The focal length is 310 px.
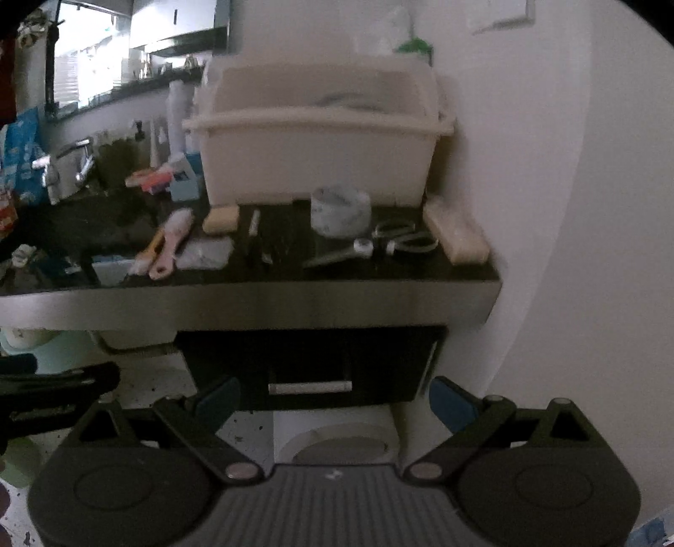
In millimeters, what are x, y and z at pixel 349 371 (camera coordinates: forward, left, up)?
(531, -19, -114)

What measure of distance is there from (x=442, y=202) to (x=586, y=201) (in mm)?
306

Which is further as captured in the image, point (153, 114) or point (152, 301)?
point (153, 114)

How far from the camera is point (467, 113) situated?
0.392 metres

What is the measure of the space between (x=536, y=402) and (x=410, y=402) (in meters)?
0.428

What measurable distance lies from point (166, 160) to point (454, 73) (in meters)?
0.650

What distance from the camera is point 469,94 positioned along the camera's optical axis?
371mm

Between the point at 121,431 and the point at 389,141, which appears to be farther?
the point at 389,141

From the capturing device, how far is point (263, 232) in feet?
1.299

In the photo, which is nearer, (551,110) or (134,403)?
(551,110)

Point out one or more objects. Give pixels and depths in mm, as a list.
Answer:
- pale block (455, 236): 387 mm
- pale round bin (337, 438): 644 mm

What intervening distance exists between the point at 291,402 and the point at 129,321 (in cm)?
33.6

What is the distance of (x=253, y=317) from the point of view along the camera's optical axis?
1.145ft

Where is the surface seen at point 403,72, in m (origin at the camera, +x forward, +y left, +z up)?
(0.460, -0.121, 0.437)

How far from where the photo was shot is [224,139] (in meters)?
0.395

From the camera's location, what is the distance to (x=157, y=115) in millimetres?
562

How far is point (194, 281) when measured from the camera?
317 millimetres

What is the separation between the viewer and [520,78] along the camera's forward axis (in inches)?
9.90
